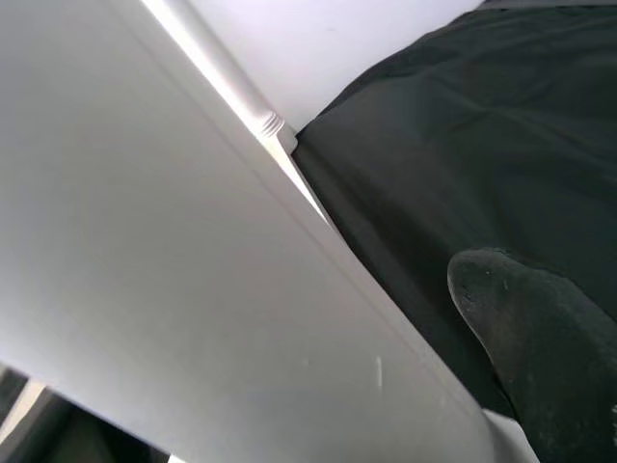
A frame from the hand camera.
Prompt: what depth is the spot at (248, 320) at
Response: I'd estimate 68 millimetres.

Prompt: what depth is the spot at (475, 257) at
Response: I'd estimate 88 millimetres.

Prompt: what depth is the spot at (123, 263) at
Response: I'd estimate 60 millimetres.

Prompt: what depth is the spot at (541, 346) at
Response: I'd estimate 66 millimetres.

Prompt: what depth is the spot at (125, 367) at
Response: I'd estimate 60 millimetres.

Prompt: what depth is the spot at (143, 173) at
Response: I'd estimate 63 millimetres.

